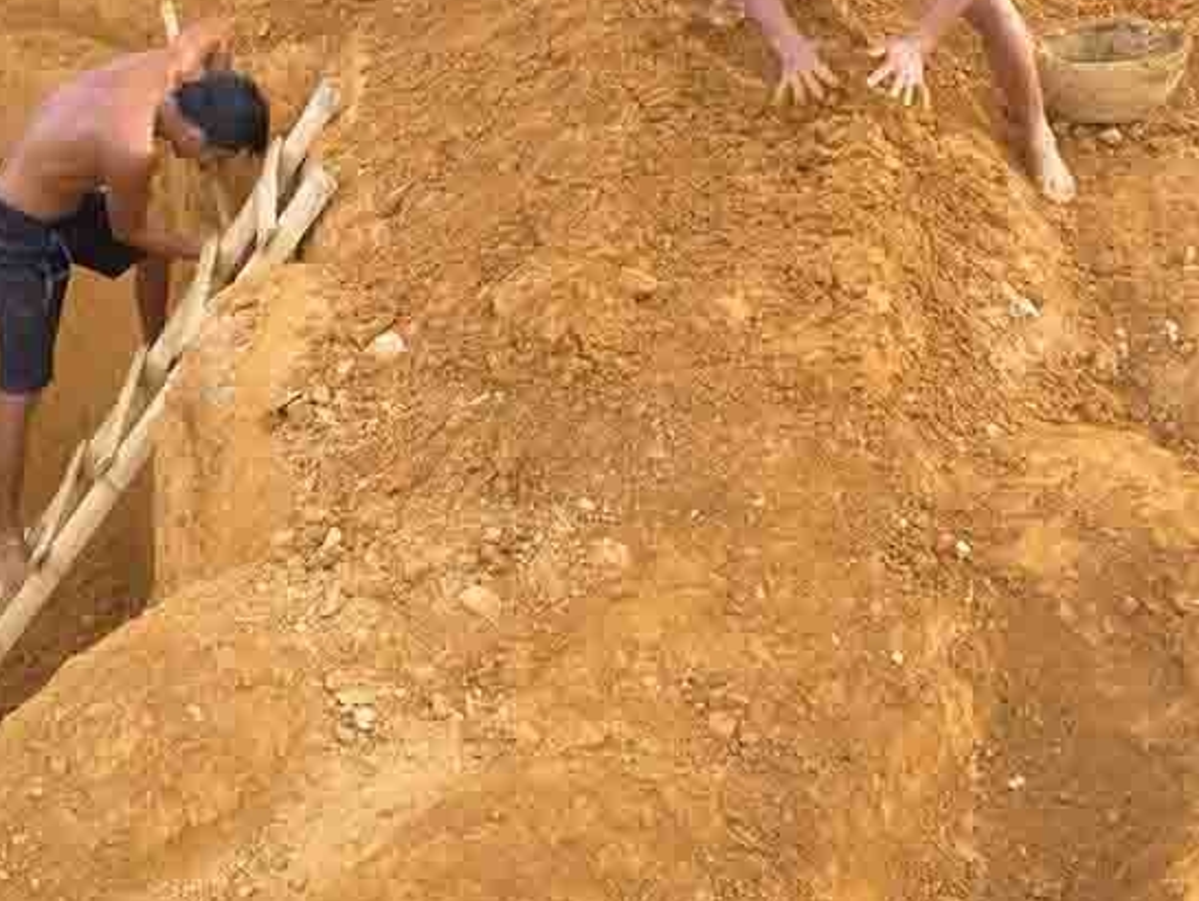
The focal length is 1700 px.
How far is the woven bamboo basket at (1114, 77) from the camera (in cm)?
401.2
